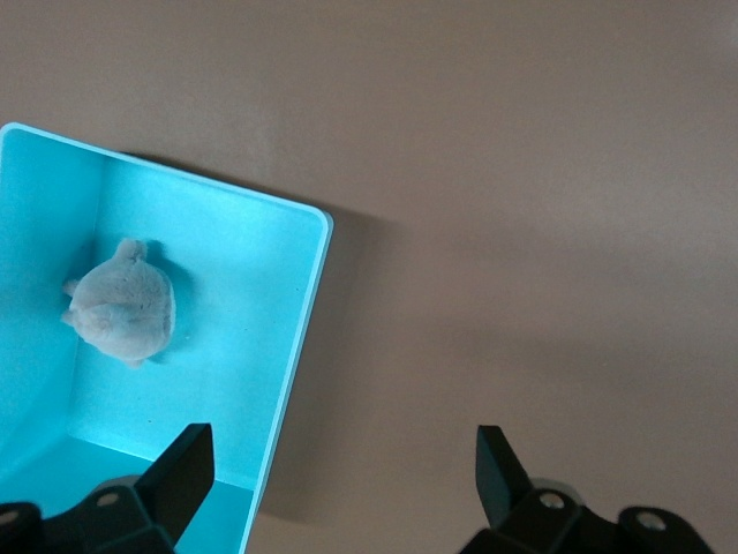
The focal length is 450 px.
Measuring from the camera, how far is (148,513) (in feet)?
0.36

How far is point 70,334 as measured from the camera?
0.44 metres

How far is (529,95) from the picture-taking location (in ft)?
1.24

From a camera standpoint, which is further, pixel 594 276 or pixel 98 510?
pixel 594 276

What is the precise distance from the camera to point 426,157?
15.49 inches

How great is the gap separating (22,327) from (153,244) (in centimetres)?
12.6

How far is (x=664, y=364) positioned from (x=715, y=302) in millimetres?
71

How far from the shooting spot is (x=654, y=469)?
440 millimetres

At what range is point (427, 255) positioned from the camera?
1.347ft

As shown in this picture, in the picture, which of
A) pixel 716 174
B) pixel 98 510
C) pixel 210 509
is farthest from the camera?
pixel 210 509

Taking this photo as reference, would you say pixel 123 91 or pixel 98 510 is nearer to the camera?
pixel 98 510

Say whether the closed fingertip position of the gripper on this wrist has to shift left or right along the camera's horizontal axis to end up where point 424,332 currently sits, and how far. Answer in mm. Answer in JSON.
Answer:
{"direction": "right", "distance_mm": 60}

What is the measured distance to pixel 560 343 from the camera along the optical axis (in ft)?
1.38

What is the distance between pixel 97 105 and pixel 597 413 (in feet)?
1.80

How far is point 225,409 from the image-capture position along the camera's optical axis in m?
0.45

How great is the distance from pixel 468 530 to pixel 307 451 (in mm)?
189

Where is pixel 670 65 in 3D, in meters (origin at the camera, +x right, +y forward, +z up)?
(0.247, 0.368, 0.180)

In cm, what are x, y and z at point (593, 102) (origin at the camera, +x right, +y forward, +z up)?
(18.8, 37.7, 15.3)

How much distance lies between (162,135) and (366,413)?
325mm

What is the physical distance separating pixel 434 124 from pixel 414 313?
17.1 cm

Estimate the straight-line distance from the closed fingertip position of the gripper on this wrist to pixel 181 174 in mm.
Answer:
233

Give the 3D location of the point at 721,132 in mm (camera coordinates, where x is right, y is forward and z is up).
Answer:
(296, 376, 127)

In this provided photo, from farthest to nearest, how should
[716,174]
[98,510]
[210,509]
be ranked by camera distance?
[210,509]
[716,174]
[98,510]

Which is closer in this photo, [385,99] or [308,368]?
[385,99]

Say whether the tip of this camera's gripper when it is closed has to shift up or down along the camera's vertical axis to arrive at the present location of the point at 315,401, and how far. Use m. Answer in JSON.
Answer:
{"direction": "down", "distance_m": 0.056}

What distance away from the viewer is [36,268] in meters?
0.37

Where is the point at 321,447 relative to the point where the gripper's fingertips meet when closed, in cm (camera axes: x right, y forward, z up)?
(-4.2, 29.2, -10.7)
